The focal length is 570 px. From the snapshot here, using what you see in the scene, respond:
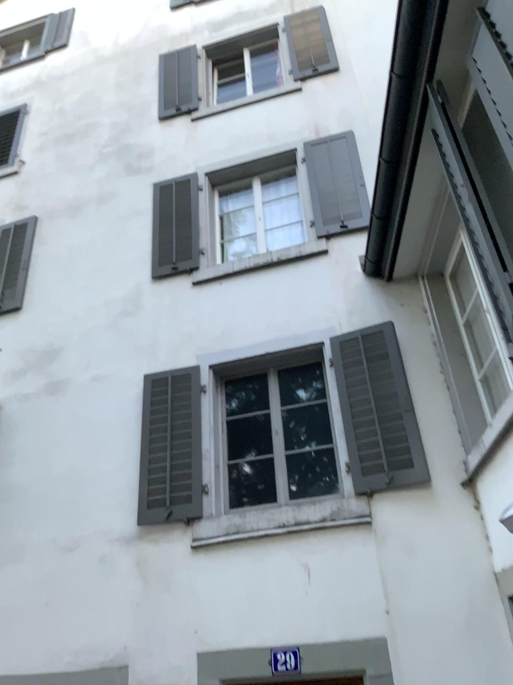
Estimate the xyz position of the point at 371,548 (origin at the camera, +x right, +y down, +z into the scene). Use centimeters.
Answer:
(82, 151, 406)

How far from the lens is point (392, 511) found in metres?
4.14

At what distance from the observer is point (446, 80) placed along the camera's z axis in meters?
3.42

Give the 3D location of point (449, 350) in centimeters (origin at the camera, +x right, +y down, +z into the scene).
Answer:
(157, 12, 466)

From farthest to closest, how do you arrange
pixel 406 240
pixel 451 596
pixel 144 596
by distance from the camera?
pixel 406 240
pixel 144 596
pixel 451 596

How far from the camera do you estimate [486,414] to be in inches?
162

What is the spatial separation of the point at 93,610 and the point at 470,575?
2791 millimetres

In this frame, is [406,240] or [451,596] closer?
[451,596]

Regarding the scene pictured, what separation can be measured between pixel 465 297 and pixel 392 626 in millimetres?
2374

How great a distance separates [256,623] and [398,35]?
156 inches

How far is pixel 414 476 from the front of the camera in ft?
13.8

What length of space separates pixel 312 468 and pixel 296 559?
77cm

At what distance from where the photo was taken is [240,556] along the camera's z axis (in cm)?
432

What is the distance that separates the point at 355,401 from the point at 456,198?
209 centimetres

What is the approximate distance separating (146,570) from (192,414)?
1.27 m

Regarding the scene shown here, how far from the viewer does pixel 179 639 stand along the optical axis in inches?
163

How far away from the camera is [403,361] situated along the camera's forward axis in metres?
4.62

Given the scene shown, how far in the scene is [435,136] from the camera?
10.5 feet

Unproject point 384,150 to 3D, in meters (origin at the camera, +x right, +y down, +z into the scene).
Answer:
(0.91, -1.31, 4.05)

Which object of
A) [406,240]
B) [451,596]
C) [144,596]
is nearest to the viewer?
[451,596]

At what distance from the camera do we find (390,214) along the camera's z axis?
448 cm

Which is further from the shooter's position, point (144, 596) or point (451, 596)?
point (144, 596)
